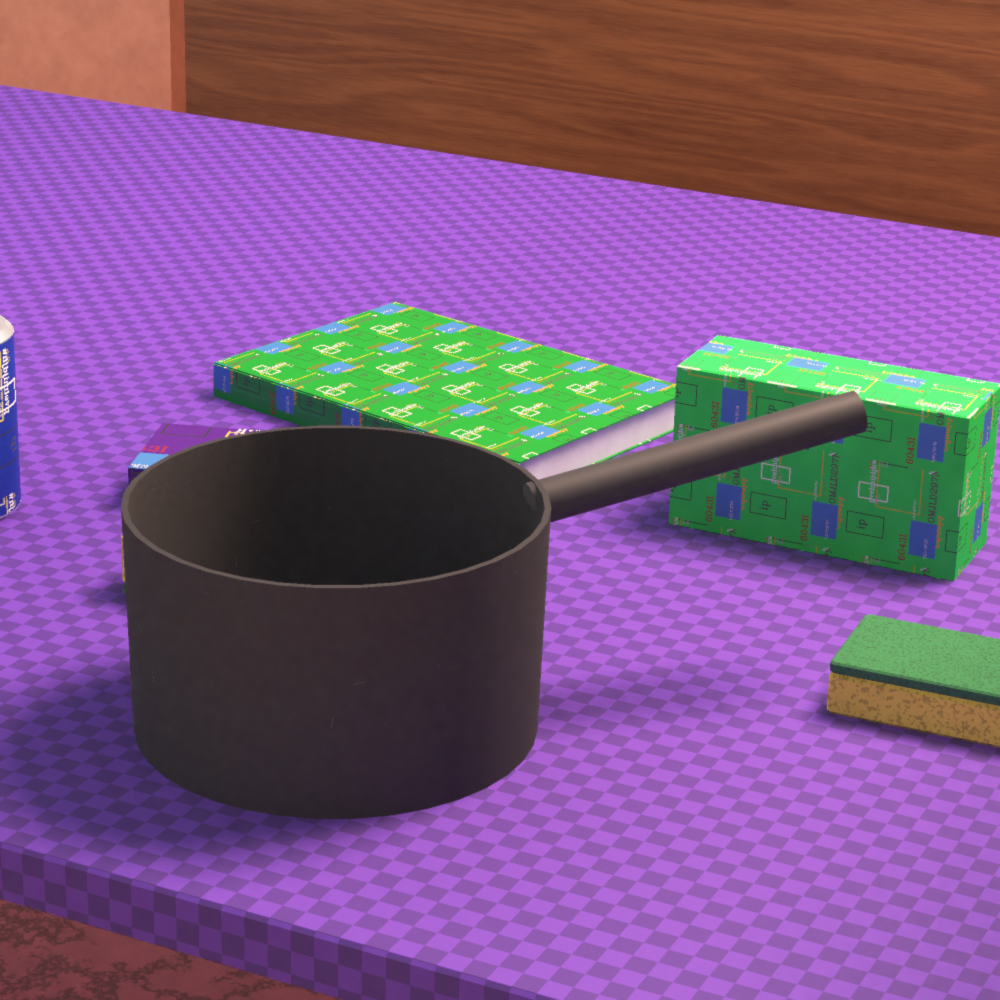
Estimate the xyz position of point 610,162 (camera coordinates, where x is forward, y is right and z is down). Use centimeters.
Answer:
(423.3, 16.8, -51.4)

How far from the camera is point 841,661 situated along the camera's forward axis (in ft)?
4.431

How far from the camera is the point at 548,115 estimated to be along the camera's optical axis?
13.954 ft

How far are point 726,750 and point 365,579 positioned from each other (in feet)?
0.702

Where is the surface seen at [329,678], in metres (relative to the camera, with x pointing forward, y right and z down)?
(1.222, -0.075, 0.078)

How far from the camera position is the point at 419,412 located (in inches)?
65.90

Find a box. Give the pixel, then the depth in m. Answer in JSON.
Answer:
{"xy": [853, 484], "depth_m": 1.520}

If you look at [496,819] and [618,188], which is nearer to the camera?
[496,819]

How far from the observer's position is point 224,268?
78.94 inches

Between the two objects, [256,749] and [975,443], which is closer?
[256,749]

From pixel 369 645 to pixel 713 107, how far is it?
300.4 cm

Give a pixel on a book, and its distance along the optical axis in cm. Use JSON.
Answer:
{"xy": [452, 388], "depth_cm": 171.5}

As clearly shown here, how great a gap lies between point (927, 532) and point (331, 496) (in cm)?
33.7

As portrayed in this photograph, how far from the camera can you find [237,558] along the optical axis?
139.2 cm

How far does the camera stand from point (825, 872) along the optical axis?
1216mm

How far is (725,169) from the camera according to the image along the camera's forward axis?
4152mm

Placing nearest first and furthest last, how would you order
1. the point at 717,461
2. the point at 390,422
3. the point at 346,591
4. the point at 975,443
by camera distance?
the point at 346,591, the point at 717,461, the point at 975,443, the point at 390,422

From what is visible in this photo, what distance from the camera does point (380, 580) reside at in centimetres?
141.3

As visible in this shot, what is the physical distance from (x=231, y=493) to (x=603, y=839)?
0.902 feet
